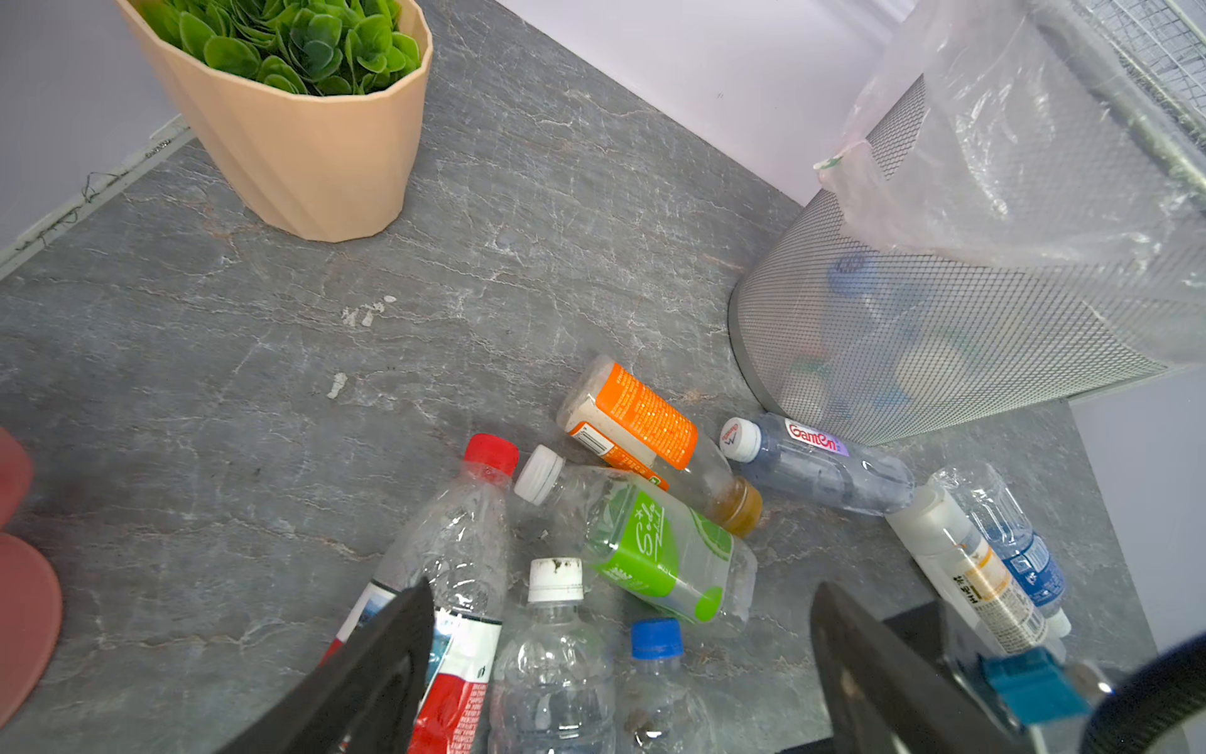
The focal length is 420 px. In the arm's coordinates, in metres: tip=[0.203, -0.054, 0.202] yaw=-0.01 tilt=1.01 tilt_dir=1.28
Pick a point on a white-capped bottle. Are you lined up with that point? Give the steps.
White-capped bottle: at (658, 555)
Going straight down, the gripper lands at: (481, 615)
Error right in the picture ≈ 0.096 m
Error up in the picture ≈ 0.029 m
Picture right, in the arm's axes = (cos(yaw), sin(yaw)) = (cos(-0.01), sin(-0.01)) = (1.000, -0.010)
Picture up, in the arm's axes = (-sin(yaw), cos(yaw)) = (0.010, 1.000)
Move = error right × picture right + error up × picture up = 0.096 × (1.000, -0.010) + 0.029 × (0.010, 1.000) = (0.096, 0.028) m
Goal = tip + move = (0.203, -0.054) + (0.096, 0.028) = (0.299, -0.026) m
Length of the move = √(0.096² + 0.028²) = 0.100 m
Lined up (within 0.02 m)? 0.100 ≥ 0.02, so no
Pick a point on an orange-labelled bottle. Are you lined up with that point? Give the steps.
Orange-labelled bottle: at (642, 425)
Going straight down, the gripper lands at: (481, 615)
Error right in the picture ≈ 0.087 m
Error up in the picture ≈ 0.104 m
Picture right, in the arm's axes = (cos(yaw), sin(yaw)) = (cos(-0.01), sin(-0.01)) = (1.000, -0.010)
Picture up, in the arm's axes = (-sin(yaw), cos(yaw)) = (0.010, 1.000)
Move = error right × picture right + error up × picture up = 0.087 × (1.000, -0.010) + 0.104 × (0.010, 1.000) = (0.088, 0.103) m
Goal = tip + move = (0.203, -0.054) + (0.088, 0.103) = (0.291, 0.049) m
Length of the move = √(0.088² + 0.103²) = 0.135 m
Lined up (within 0.02 m)? 0.135 ≥ 0.02, so no
